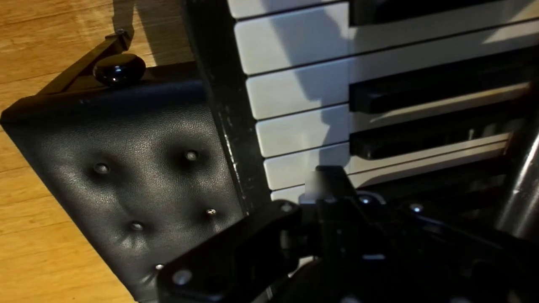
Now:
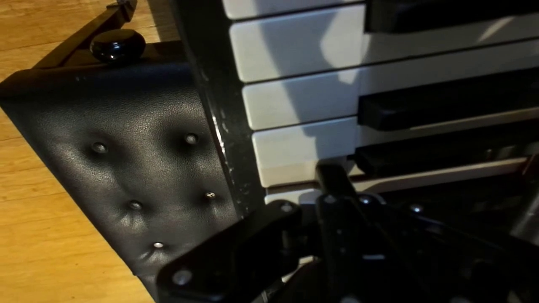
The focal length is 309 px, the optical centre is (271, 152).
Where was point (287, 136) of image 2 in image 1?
[288, 124]
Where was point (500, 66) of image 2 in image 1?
[469, 53]
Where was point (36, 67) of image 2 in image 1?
[40, 94]
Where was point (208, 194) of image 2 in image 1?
[209, 211]
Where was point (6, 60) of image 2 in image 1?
[6, 92]
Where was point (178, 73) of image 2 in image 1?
[178, 91]
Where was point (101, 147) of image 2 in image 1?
[103, 168]
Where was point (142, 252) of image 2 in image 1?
[144, 275]
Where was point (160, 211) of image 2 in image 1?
[162, 230]
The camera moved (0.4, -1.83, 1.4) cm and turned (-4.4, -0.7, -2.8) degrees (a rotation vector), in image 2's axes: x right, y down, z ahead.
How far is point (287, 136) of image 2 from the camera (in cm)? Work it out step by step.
Match in image 1: (288, 124)
Lens distortion: small
Corrected for the turn = (288, 124) rotated by (4.4, 0.7, 2.8) degrees = (294, 101)
Shift in y = 101 − 136 = -35 px
Pixels from centre = 101 − 152 = -51 px
Depth = (focal length × move down − pixels from centre × move ahead) / shift = (309 × (-1.83) − (-51) × 1.4) / (-35) = (-565.47 − (-71.4)) / (-35) = -494.07 / (-35) = 14.1 cm
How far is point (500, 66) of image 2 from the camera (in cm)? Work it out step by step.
Match in image 1: (469, 53)
Lens distortion: small
Corrected for the turn = (469, 53) rotated by (4.4, 0.7, 2.8) degrees = (485, 36)
Shift in y = 36 − 66 = -30 px
Pixels from centre = 36 − 152 = -116 px
Depth = (focal length × move down − pixels from centre × move ahead) / shift = (309 × (-1.83) − (-116) × 1.4) / (-30) = (-565.47 − (-162.4)) / (-30) = -403.07 / (-30) = 13.4 cm
